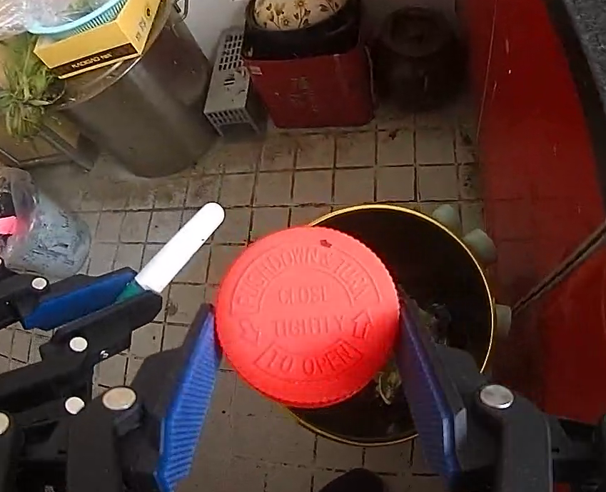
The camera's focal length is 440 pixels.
- distant one of the spot at (461, 162), the spot at (435, 431): the spot at (461, 162)
- the spot at (170, 441) vs the spot at (364, 362) farther: the spot at (364, 362)
- depth of the spot at (421, 5): 0.967 m
- 3D dist the spot at (170, 441) to the spot at (435, 431): 0.049 m
- lens-to-spot at (411, 246) distance: 0.519 m
- the spot at (572, 281) observed depth: 0.313 m
